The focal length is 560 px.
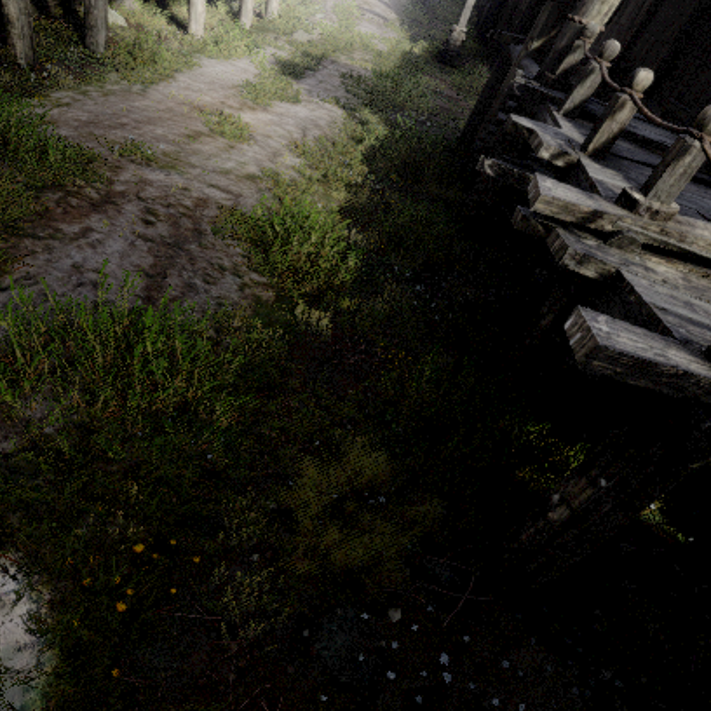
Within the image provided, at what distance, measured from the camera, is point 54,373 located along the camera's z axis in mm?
3717

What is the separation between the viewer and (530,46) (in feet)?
34.8

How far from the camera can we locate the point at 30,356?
3784mm

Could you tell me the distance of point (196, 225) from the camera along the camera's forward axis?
6316 millimetres

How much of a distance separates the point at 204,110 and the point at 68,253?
18.8 ft

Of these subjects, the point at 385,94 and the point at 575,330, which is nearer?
the point at 575,330

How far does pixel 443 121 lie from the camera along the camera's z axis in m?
16.6

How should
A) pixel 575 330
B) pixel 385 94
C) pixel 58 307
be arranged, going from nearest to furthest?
1. pixel 575 330
2. pixel 58 307
3. pixel 385 94

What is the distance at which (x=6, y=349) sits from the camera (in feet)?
11.7

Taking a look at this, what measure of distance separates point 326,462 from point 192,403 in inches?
42.0

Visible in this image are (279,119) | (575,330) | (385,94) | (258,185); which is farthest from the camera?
(385,94)

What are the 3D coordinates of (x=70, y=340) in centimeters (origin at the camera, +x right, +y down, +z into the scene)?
(-216, -11, 405)

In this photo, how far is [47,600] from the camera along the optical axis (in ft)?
8.30

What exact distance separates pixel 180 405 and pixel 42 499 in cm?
120

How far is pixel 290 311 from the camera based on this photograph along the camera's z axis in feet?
18.7

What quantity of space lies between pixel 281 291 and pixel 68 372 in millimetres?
2694

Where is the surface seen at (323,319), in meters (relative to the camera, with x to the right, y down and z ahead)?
(-0.34, -0.32, 5.52)

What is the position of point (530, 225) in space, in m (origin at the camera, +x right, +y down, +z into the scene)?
(1.34, -0.98, 4.76)

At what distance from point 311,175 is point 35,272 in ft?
16.7

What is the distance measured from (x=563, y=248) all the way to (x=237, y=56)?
12257 millimetres

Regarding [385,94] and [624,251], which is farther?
[385,94]

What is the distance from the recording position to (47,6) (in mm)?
12807

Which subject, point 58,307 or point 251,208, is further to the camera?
point 251,208
